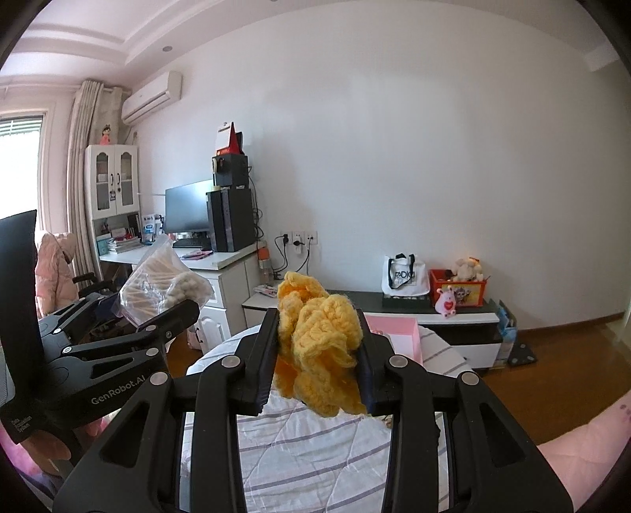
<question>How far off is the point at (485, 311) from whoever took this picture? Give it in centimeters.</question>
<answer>104.9cm</answer>
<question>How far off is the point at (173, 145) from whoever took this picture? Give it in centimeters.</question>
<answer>162.5cm</answer>
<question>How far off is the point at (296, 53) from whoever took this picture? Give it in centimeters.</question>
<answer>121.4cm</answer>
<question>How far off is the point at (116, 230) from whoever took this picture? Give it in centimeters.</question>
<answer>164.9cm</answer>
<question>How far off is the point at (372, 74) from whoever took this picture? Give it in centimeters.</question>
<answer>114.4cm</answer>
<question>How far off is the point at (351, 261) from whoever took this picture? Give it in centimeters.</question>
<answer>145.8cm</answer>
